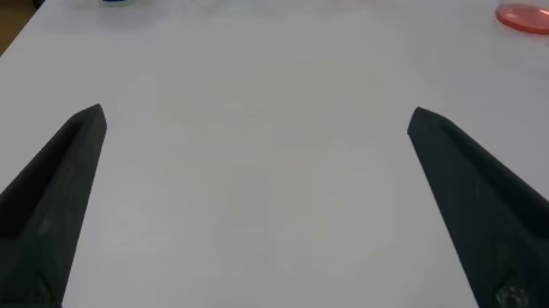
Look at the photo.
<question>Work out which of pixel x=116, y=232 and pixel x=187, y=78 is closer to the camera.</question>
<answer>pixel x=116, y=232</answer>
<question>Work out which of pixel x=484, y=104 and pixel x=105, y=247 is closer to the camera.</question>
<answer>pixel x=105, y=247</answer>
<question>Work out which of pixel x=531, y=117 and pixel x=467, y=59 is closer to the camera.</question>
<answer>pixel x=531, y=117</answer>
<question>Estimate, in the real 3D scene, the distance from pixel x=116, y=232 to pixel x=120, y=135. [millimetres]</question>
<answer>94</answer>
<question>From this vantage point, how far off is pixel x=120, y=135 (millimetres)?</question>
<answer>309</answer>
